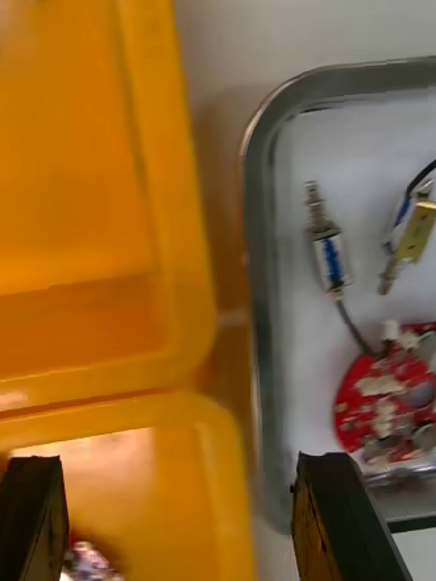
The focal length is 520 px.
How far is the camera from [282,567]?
1.190 ft

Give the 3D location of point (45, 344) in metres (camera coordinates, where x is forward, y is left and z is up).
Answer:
(0.214, 0.072, -0.022)

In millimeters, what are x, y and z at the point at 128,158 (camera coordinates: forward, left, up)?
(229, 41, 60)

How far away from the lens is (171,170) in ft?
0.551

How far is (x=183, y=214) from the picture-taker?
0.575 ft

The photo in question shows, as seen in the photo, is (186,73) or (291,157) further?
(291,157)

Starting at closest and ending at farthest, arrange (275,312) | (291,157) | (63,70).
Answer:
(63,70) < (291,157) < (275,312)

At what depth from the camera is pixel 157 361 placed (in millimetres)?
201

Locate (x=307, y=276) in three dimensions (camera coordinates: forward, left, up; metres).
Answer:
(0.267, -0.045, 0.008)

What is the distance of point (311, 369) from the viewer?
0.958 feet

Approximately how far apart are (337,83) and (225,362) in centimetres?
15.3

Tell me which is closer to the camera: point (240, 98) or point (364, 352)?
point (240, 98)

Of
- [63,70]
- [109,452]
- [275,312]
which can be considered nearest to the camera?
[63,70]

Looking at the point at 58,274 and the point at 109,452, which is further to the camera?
the point at 109,452

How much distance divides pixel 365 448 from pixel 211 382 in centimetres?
9.4

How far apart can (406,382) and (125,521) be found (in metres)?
0.182

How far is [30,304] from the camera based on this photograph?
24.4 centimetres

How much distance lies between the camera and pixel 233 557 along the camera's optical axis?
25.5 centimetres

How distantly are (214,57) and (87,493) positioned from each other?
0.249 m

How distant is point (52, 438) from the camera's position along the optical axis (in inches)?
8.27

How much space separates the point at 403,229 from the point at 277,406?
4.33 inches

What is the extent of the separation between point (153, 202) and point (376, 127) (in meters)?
0.124

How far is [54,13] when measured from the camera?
19.7cm
